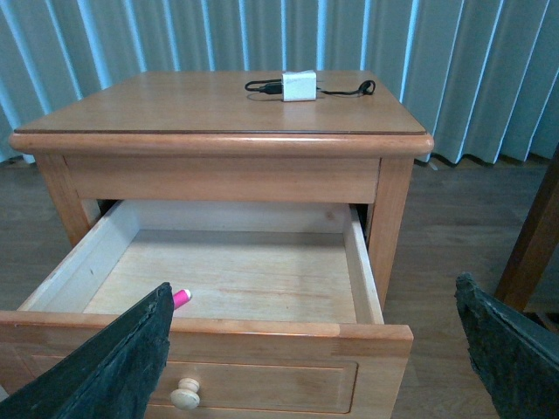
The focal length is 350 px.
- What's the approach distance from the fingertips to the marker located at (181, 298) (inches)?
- approximately 9.4 in
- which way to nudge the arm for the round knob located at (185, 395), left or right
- left
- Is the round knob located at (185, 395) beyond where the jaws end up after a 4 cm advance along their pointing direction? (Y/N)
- Y
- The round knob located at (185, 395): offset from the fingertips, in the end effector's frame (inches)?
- left 3.4 in, down 8.0 in, forward 3.7 in
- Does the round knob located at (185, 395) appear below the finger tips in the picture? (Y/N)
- Y
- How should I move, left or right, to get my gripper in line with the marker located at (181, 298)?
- left
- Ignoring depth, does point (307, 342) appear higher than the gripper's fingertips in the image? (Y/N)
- N
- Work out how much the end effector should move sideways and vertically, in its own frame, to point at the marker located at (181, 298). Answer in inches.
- left 5.1 in, down 9.2 in
